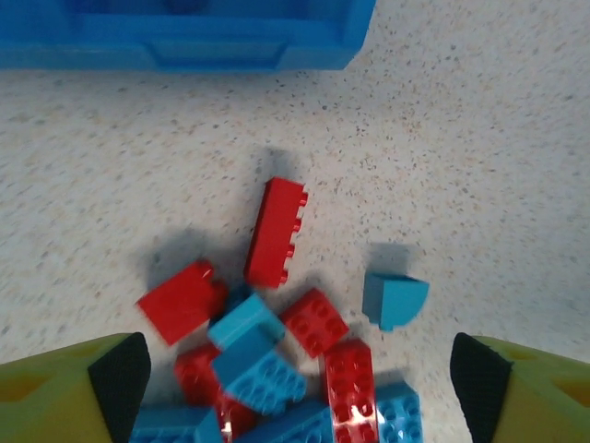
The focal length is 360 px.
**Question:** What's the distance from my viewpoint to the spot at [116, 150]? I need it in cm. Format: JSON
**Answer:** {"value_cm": 22.0}

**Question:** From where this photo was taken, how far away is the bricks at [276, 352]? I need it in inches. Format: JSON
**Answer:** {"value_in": 7.5}

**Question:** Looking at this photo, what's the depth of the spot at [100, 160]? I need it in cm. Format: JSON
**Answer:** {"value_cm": 21.8}

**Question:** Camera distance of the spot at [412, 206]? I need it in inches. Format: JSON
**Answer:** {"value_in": 10.2}

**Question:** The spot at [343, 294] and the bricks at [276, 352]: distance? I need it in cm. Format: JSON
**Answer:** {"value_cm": 7.5}

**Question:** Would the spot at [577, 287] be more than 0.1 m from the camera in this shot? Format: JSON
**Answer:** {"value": true}

